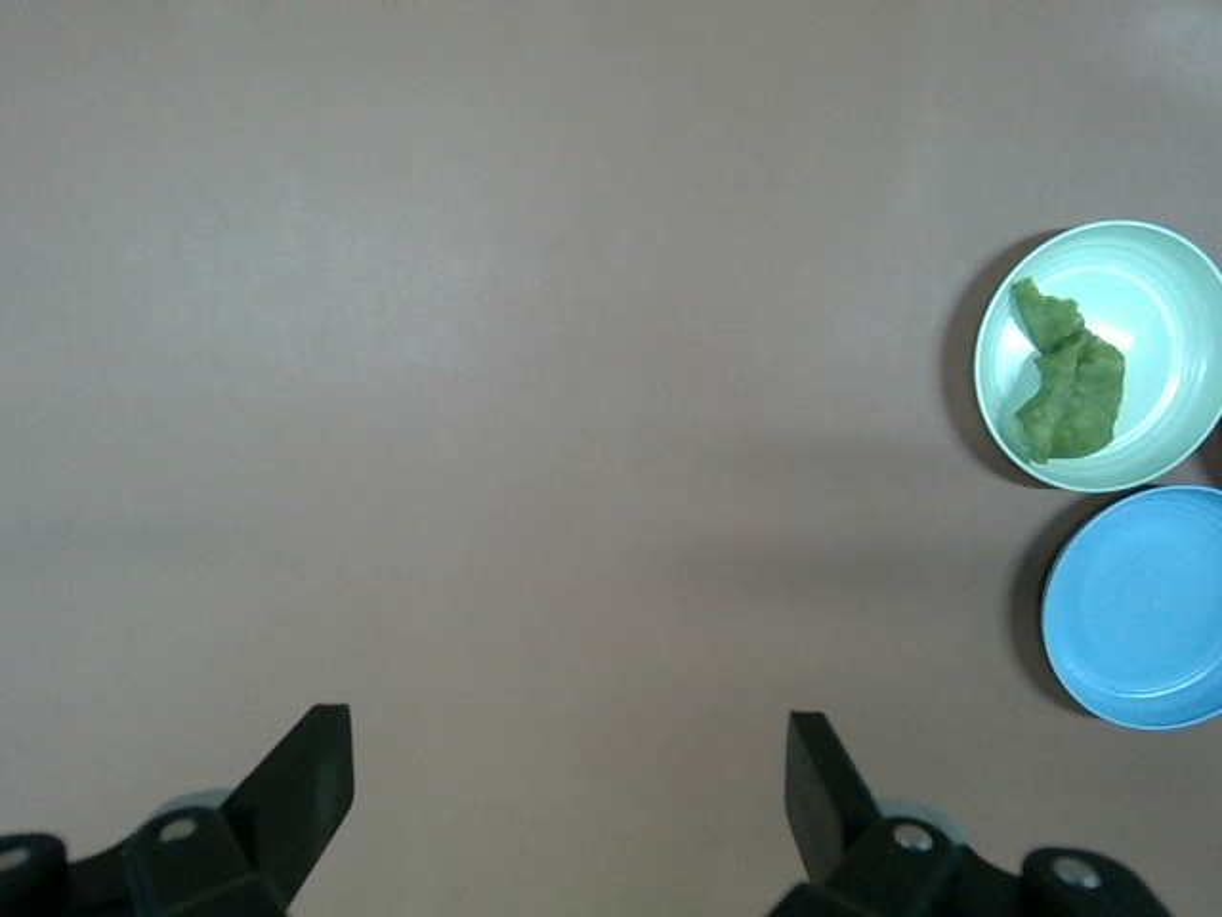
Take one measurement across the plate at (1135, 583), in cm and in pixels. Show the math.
Actual size ≈ 18.5 cm
Edge pixels: (1132, 497), (1132, 726)
Size in pixels = 726 - 497 = 229 px
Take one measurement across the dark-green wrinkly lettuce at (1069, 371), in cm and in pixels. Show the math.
Actual size ≈ 11.7 cm
Edge pixels: (1068, 300), (1071, 456)
Size in pixels = √((1071 - 1068)² + (456 - 300)²) = 156 px
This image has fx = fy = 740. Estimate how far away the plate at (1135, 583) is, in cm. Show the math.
Depth = focal length · actual size / size in pixels = 740 · 18.5 / 229 = 59.8 cm
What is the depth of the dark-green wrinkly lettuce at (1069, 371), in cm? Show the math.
Depth = focal length · actual size / size in pixels = 740 · 11.7 / 156 = 55.5 cm
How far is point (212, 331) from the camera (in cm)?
54.7
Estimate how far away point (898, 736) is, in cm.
60.5
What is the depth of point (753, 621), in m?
0.589
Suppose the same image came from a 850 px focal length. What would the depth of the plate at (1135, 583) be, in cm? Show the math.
Depth = focal length · actual size / size in pixels = 850 · 18.5 / 229 = 68.7 cm
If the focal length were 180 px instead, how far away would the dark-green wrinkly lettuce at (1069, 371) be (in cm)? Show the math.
Depth = focal length · actual size / size in pixels = 180 · 11.7 / 156 = 13.5 cm
